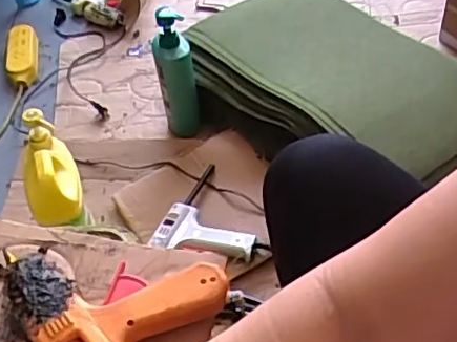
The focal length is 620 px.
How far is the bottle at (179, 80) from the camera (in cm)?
112.5
